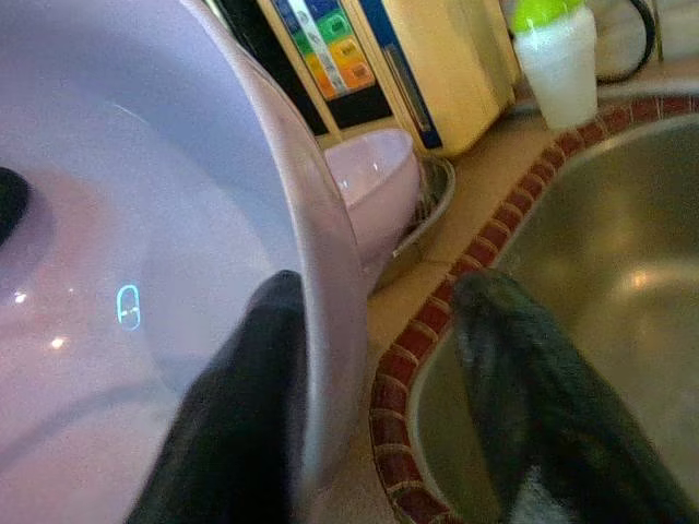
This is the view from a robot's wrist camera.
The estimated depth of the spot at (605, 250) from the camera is 35 centimeters.
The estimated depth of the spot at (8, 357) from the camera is 13 centimeters.
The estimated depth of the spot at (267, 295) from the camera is 8 centimeters.
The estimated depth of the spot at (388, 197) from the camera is 27 centimeters.
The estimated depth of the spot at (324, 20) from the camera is 34 centimeters.
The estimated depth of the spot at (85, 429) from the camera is 13 centimeters.
